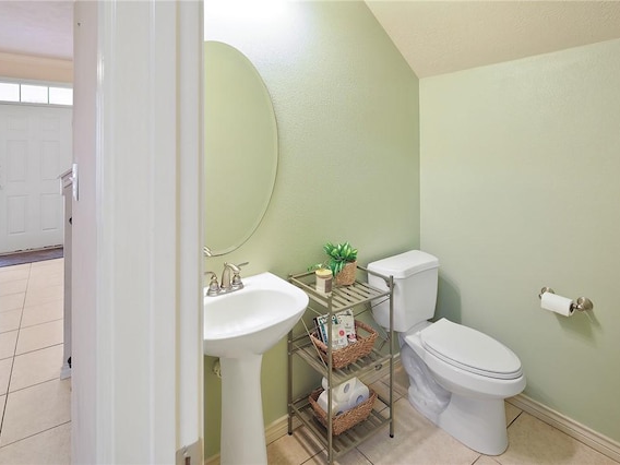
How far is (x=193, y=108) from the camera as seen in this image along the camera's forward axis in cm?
46

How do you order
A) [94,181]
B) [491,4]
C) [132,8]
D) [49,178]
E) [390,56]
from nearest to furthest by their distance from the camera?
1. [132,8]
2. [94,181]
3. [491,4]
4. [390,56]
5. [49,178]

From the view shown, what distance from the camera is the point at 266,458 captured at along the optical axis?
154cm

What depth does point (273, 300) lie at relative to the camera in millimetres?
1507

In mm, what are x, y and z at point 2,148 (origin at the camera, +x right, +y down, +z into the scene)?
(-3920, -1065, 4407)

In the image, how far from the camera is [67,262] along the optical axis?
1928 millimetres

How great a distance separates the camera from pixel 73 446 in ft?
4.48

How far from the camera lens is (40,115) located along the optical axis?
4.64m

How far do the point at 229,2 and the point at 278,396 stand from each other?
184cm

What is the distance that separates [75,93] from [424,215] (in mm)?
2017

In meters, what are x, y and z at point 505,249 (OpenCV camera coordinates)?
(1.11, 0.10, 2.00)

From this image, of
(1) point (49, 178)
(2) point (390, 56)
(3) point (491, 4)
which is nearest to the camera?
(3) point (491, 4)

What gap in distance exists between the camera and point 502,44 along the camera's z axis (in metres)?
1.79

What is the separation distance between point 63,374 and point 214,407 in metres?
1.15

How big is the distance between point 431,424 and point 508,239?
1.09 meters

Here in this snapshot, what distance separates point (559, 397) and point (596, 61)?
166cm

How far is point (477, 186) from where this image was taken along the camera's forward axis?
208 centimetres

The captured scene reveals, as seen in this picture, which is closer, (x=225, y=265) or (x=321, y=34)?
(x=225, y=265)

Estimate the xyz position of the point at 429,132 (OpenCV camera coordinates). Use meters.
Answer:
(0.77, -0.64, 2.27)

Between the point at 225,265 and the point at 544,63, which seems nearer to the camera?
the point at 225,265

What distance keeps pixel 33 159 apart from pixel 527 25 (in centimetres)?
558

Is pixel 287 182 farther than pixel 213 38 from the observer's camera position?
Yes

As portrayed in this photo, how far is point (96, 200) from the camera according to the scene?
0.52 meters
